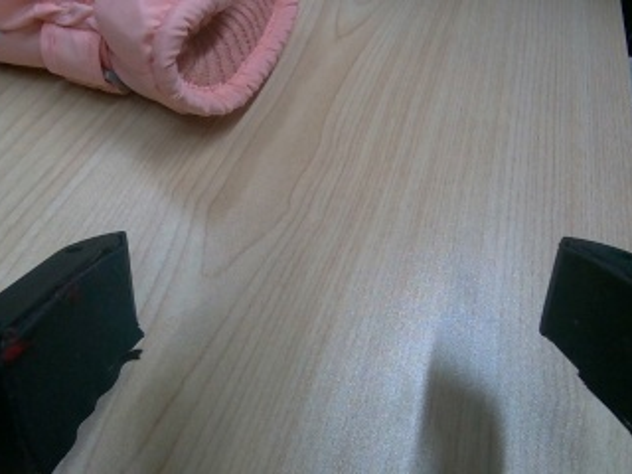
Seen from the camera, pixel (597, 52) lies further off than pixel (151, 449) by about 4.4 inches.
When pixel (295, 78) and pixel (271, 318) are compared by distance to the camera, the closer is pixel (271, 318).
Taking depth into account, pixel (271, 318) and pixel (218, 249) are 1.0 inches apart.
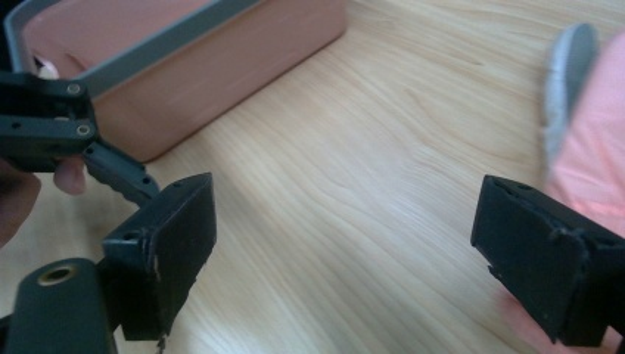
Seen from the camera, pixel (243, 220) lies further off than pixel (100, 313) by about 6.6 inches.
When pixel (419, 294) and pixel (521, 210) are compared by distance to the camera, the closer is pixel (521, 210).
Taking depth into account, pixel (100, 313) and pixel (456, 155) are 8.3 inches apart.
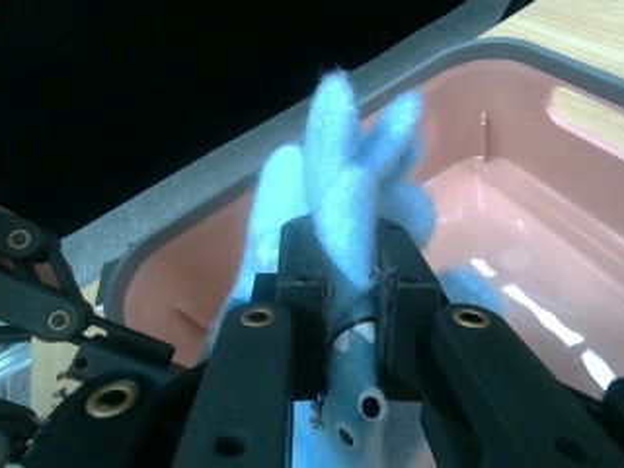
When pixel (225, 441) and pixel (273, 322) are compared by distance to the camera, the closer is pixel (225, 441).
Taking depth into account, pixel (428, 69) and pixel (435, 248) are 4.3 inches apart.
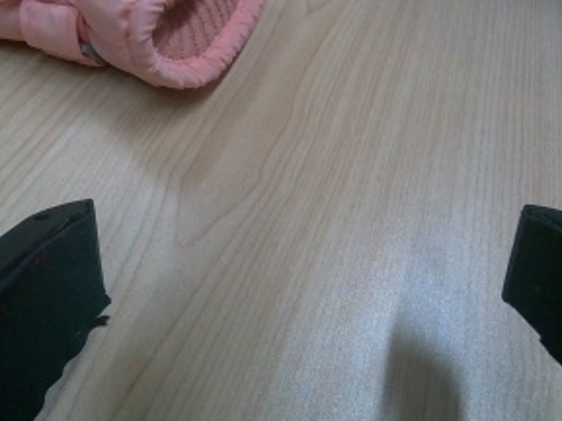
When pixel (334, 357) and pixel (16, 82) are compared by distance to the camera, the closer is pixel (334, 357).
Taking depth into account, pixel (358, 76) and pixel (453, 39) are 2.2 inches apart.
